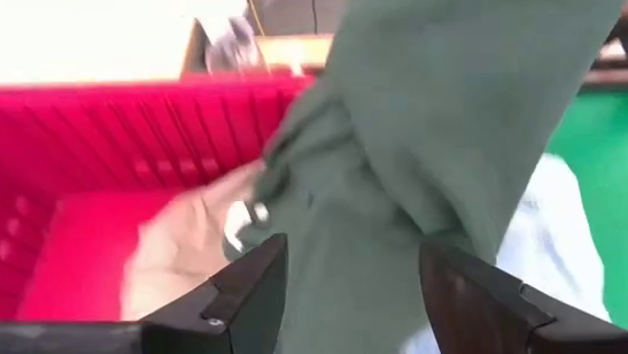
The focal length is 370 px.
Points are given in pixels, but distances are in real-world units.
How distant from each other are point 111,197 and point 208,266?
0.235m

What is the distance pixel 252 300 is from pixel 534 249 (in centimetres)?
42.9

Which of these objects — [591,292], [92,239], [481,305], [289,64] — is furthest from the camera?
[289,64]

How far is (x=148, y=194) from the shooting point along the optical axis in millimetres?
579

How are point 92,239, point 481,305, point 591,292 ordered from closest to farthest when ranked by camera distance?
point 481,305 < point 591,292 < point 92,239

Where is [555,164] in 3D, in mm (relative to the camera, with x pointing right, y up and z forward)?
(309, 15, 469)

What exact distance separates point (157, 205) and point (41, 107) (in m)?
0.202

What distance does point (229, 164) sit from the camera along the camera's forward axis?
0.538 metres

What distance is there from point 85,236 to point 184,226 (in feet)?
0.590

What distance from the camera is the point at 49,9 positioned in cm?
92.1

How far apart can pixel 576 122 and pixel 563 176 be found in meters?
0.198

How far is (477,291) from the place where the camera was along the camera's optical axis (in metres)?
0.074

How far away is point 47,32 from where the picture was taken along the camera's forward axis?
34.07 inches

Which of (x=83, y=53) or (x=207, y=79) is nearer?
(x=207, y=79)

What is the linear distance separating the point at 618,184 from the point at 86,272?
30.20 inches

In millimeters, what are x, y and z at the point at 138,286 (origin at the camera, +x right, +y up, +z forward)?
(-194, -121, 406)

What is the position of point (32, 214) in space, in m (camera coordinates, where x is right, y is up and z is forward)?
(-0.384, -0.051, 0.506)

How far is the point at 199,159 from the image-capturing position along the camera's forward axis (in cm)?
52.6

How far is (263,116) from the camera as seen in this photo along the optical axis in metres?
0.457

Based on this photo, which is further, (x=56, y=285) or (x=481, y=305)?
(x=56, y=285)

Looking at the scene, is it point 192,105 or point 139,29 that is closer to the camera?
point 192,105

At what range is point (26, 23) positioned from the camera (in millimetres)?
897

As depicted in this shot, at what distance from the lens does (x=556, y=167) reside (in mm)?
468
